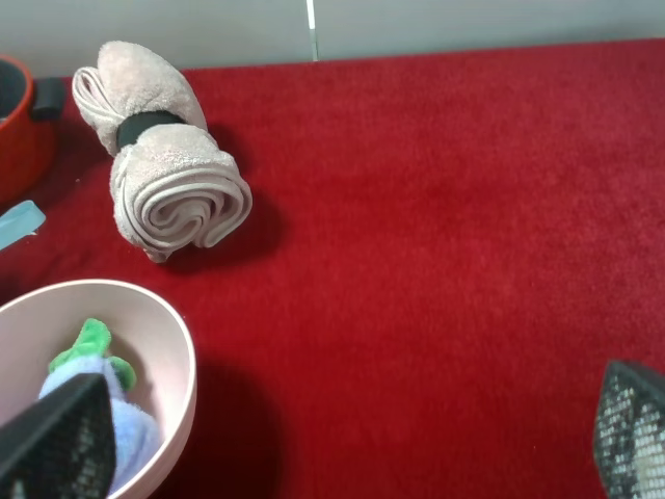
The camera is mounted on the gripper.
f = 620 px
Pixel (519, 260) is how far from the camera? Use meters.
The camera is 0.471 meters from pixel (519, 260).
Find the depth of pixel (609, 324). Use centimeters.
Approximately 43.0 centimeters.
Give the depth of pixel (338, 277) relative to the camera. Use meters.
Somewhere near 0.472 meters.
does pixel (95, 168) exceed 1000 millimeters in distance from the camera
nope
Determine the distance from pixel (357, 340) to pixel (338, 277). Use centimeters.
Best guess: 5.9 centimeters.
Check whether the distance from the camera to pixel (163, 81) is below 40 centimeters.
nope
